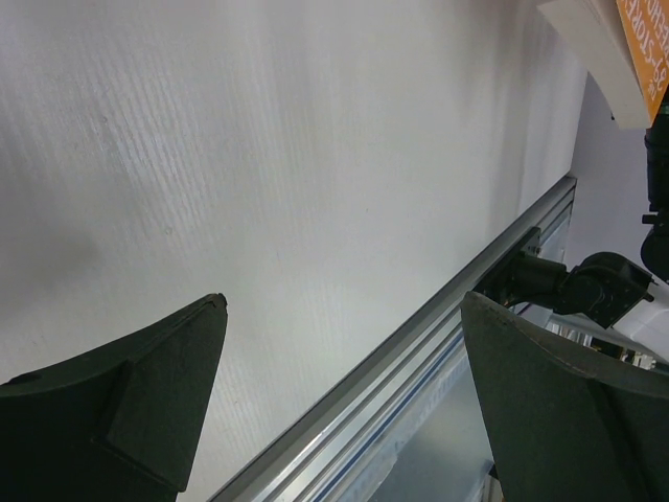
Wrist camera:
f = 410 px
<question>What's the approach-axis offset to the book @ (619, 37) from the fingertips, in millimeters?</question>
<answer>Close to 182 millimeters.</answer>
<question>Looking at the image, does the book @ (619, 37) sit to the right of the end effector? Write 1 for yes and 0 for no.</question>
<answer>1</answer>
